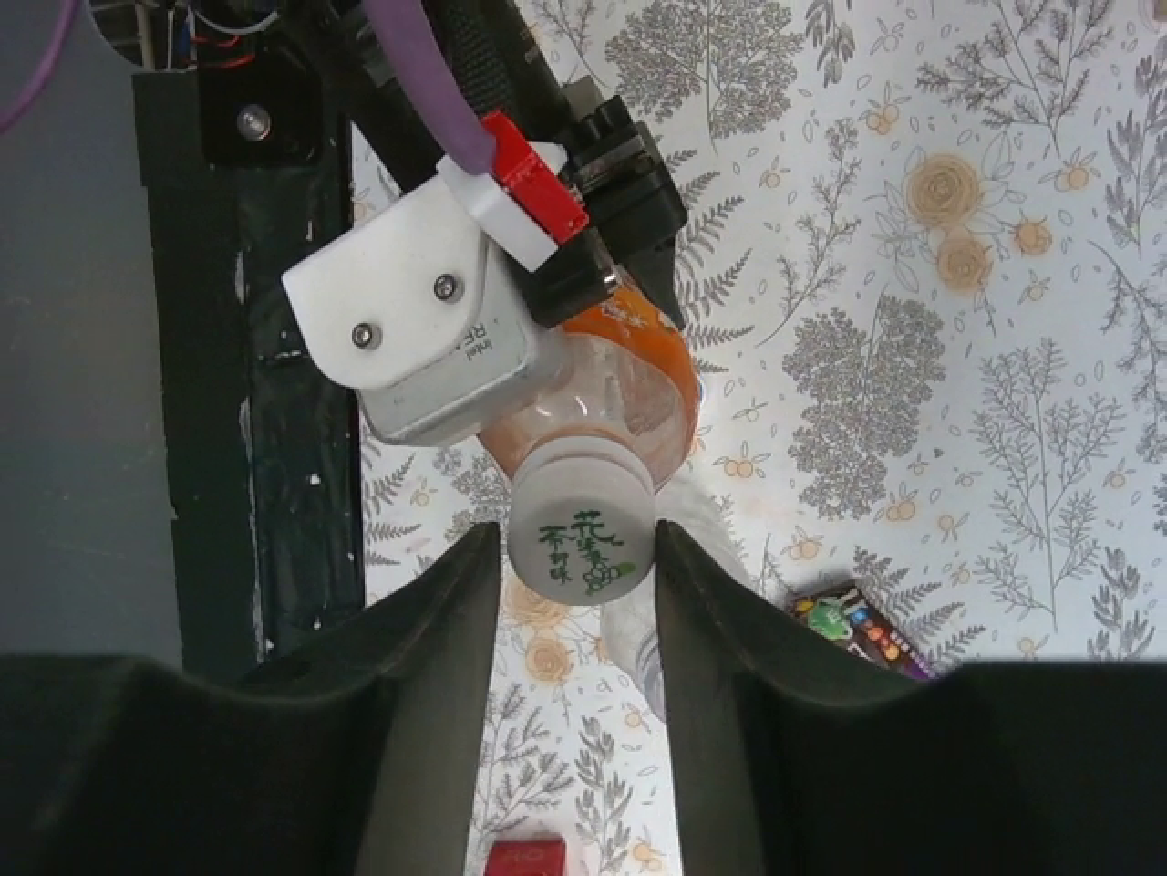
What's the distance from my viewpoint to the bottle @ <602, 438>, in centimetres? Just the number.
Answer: 15.1
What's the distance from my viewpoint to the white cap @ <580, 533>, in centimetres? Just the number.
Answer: 13.9
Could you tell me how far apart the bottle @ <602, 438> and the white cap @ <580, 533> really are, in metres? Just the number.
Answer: 0.023
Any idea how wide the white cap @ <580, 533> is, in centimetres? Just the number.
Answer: 2.8
